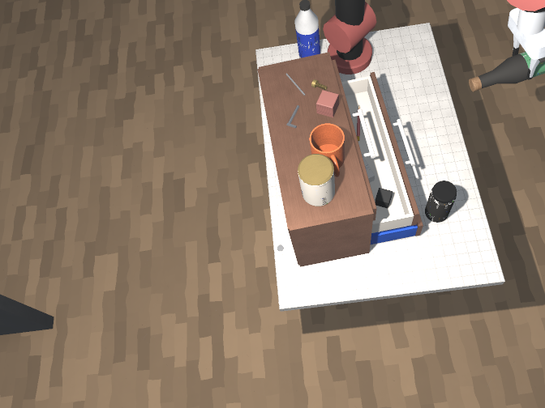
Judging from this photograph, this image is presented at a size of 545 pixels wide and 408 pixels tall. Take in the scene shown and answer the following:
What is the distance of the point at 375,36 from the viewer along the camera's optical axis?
1628 mm

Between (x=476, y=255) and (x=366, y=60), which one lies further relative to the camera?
(x=366, y=60)

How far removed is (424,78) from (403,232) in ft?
1.750

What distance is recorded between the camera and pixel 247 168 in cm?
227.5

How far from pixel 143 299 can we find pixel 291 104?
47.02 inches

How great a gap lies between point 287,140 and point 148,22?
1.877m

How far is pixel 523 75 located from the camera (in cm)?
110.3

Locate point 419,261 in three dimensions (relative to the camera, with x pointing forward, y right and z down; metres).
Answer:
(1.301, 0.379, 0.147)

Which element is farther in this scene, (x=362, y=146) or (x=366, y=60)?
(x=366, y=60)

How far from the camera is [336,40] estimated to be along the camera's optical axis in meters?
1.484

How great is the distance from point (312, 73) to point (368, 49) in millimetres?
378

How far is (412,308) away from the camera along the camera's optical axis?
6.294 ft

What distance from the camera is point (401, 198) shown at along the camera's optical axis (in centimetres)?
125.4

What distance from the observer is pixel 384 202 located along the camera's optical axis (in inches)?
49.13

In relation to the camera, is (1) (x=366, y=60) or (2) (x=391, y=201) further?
(1) (x=366, y=60)

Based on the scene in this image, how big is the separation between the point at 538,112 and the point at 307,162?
63.50 inches

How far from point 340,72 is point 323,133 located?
20.25 inches

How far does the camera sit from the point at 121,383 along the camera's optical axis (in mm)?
1953

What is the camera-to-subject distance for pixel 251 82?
97.44 inches

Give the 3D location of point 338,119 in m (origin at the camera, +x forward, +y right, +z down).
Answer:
(1.210, 0.158, -0.202)

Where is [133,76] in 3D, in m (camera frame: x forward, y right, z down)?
(2.593, -0.702, -0.646)
